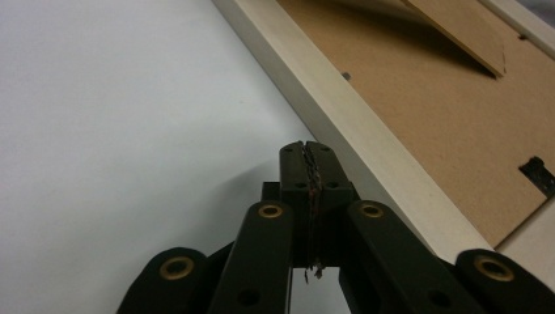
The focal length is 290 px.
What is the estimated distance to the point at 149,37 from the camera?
0.160 meters

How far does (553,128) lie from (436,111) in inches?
3.21

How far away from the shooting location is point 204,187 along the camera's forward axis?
12.1cm

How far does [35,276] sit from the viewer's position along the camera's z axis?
0.096 m

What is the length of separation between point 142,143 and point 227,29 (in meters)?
0.091

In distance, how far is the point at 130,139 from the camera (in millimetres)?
127

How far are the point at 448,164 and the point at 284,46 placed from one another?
0.109m

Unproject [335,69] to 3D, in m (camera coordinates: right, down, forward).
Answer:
(0.031, -0.047, 0.153)

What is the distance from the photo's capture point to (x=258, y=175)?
0.421 ft

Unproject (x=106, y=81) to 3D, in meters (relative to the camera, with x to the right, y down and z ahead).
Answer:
(-0.085, -0.038, 0.140)

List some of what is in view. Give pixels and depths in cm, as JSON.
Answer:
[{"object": "small black turn clip", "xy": [537, 172], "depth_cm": 16.0}]

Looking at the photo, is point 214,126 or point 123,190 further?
point 214,126

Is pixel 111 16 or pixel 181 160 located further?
pixel 111 16

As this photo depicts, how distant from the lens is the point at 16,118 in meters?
0.123

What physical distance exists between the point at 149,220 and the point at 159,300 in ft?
0.222

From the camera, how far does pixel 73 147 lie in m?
0.121

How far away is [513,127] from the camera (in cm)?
17.6

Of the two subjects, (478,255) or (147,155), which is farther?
(147,155)
